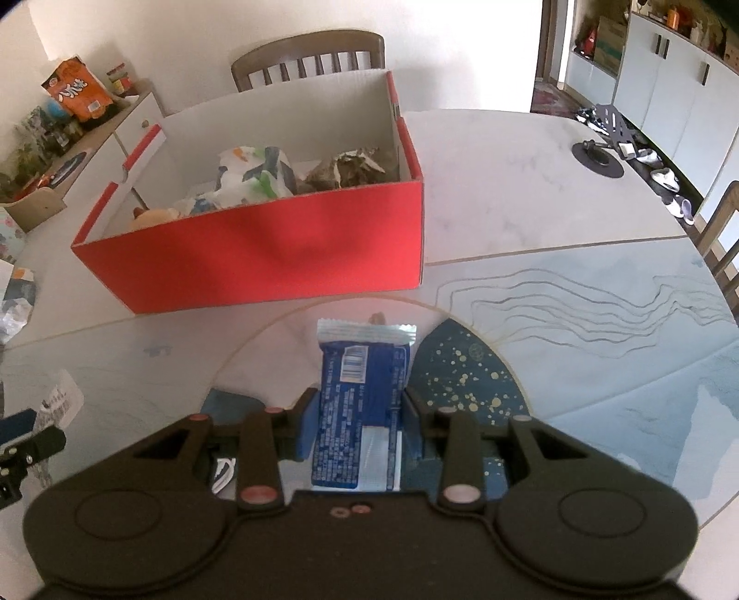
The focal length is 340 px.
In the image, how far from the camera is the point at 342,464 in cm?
12.6

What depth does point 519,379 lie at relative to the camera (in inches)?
8.82

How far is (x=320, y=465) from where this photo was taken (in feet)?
0.413

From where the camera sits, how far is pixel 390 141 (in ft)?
1.171

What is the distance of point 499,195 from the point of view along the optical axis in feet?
1.059

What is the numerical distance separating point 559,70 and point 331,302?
3.069 metres

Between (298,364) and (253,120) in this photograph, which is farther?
(253,120)

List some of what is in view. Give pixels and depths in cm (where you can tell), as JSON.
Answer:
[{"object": "black phone stand", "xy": [600, 153], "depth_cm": 35.2}, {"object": "white packet", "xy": [60, 401]}, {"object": "blue wrapped snack bar", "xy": [363, 393], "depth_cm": 13.9}, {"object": "open red box", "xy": [259, 258], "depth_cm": 23.0}]

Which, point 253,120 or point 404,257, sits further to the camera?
point 253,120

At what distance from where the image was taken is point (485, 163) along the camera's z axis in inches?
13.91

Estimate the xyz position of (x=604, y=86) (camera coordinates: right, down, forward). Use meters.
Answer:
(1.718, -1.624, 1.552)

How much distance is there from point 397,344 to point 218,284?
17.0 centimetres

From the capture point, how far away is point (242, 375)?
250mm

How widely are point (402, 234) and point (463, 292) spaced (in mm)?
83

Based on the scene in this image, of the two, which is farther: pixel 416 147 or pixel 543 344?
pixel 416 147

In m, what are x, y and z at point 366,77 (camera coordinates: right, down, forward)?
(0.005, -0.244, 0.290)

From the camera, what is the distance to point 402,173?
0.257 m

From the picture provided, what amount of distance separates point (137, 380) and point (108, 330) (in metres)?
0.085
